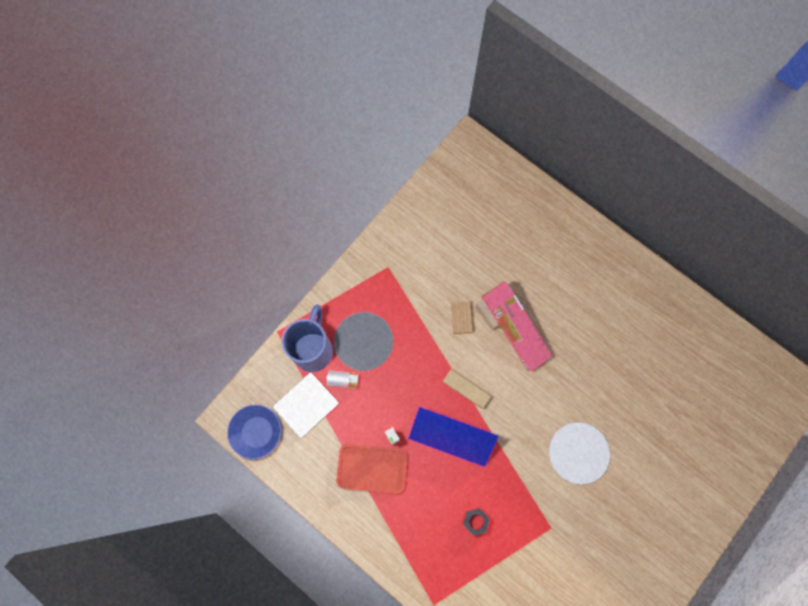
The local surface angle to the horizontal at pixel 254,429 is 0°.
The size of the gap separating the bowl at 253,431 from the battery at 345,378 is 9.6 cm.
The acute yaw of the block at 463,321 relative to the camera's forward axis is 4°.
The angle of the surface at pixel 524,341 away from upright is 71°.
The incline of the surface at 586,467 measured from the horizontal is 0°.
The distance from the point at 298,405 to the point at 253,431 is 8.7 cm.
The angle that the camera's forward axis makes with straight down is 14°.
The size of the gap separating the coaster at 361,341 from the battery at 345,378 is 0.9 cm.
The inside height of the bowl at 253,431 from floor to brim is 2.4 cm.
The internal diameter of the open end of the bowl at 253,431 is 8.5 cm.
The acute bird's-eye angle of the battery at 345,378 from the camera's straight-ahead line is 83°.
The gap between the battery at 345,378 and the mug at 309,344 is 1.0 cm.
